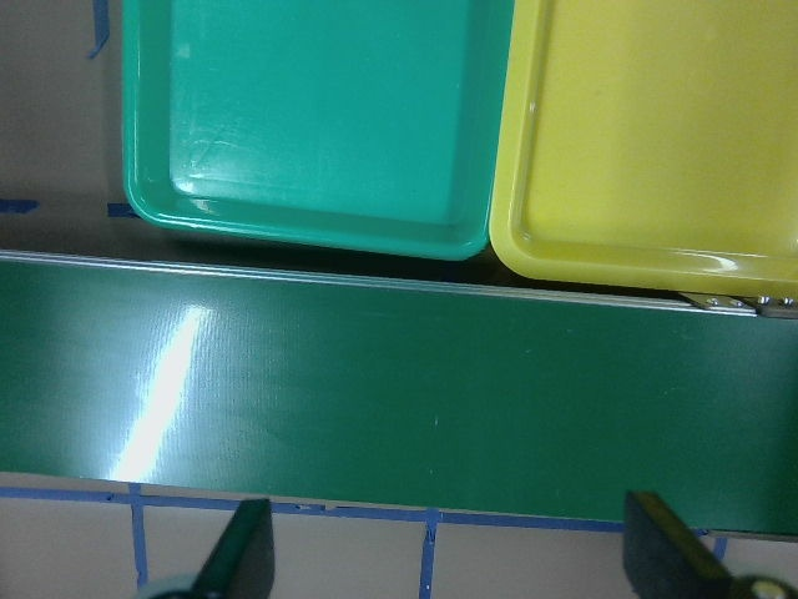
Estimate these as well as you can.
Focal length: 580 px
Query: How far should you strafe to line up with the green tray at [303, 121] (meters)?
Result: 0.080 m to the left
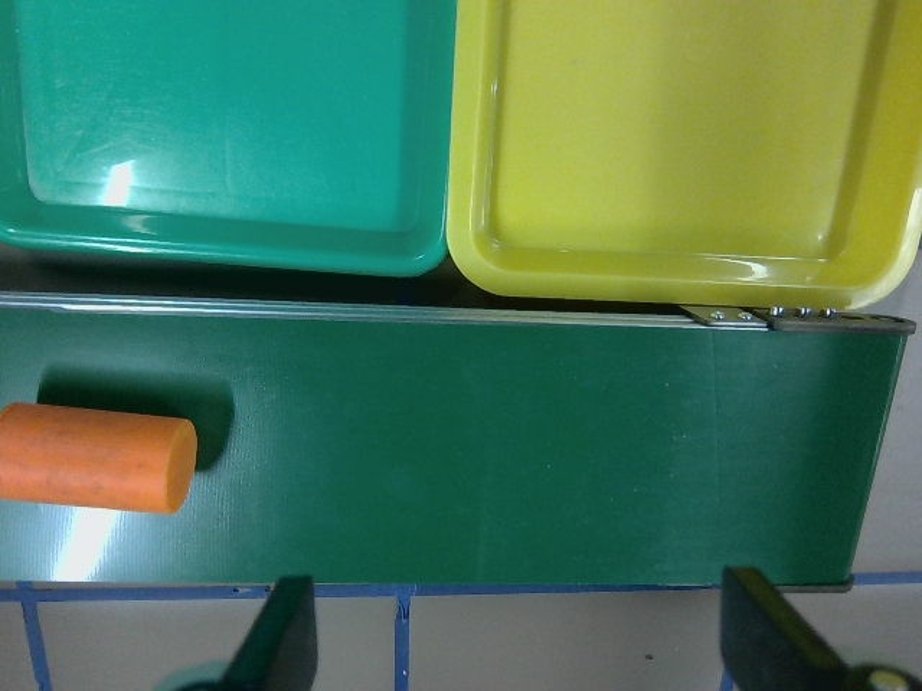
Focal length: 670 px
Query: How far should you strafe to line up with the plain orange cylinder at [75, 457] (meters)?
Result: 0.186 m to the left
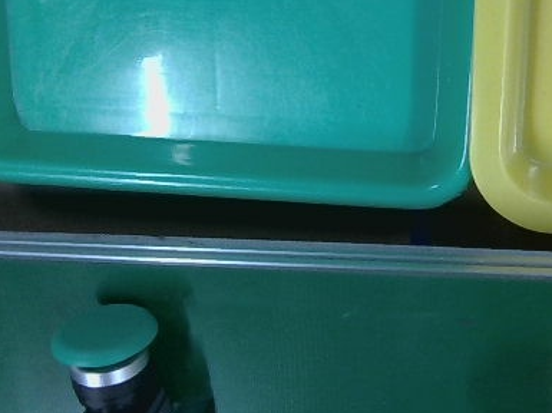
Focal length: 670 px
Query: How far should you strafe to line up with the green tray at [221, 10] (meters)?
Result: 0.079 m to the left
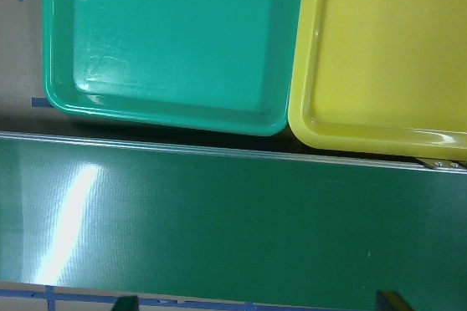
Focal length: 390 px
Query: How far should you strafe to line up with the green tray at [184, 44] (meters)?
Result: 0.055 m to the left
